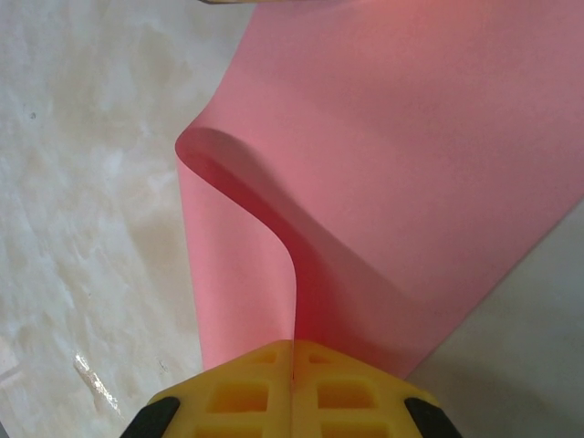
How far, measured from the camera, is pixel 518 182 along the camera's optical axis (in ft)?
0.240

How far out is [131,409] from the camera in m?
0.142

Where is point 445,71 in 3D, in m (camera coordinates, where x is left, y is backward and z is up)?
(-0.034, -0.078, 0.033)

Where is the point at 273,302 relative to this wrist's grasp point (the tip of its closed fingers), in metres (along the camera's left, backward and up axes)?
(0.006, -0.011, 0.012)

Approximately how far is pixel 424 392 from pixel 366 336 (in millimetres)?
27

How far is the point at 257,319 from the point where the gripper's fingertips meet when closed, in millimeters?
18

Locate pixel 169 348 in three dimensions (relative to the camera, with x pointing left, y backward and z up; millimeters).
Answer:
(45, -129, -45)

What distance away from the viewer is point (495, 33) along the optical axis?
0.073m

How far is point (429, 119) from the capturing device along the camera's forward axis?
0.266ft

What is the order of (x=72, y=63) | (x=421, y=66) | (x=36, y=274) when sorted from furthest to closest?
(x=36, y=274) → (x=72, y=63) → (x=421, y=66)

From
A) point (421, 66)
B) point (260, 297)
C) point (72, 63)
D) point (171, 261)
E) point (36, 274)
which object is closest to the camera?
point (421, 66)

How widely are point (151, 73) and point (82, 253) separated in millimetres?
83

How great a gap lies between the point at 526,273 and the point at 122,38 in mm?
152

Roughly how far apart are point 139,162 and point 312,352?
9.6cm

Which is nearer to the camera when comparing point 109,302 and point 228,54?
point 228,54

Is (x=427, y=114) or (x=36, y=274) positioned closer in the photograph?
(x=427, y=114)

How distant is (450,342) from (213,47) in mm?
108

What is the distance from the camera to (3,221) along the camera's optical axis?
0.634ft

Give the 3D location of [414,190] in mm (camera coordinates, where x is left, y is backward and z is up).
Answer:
(-29, -84, 8)

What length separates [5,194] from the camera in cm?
19.1

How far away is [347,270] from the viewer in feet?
0.307

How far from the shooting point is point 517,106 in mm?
72

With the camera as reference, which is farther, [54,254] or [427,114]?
[54,254]

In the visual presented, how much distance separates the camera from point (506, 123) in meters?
0.073

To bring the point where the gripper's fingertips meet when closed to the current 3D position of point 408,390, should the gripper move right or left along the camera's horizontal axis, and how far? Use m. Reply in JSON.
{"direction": "right", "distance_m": 0.021}

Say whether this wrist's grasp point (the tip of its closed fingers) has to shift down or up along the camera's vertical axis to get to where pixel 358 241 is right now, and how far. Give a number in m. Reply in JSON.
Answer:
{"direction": "up", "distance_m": 0.031}

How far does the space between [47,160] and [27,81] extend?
0.042 metres
